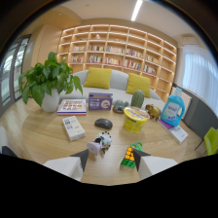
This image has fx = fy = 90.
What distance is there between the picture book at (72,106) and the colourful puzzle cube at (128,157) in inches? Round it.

18 in

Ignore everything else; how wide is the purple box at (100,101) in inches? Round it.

4 in

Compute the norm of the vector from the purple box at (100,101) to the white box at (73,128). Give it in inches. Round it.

11 in

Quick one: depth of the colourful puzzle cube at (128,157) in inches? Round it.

9 in

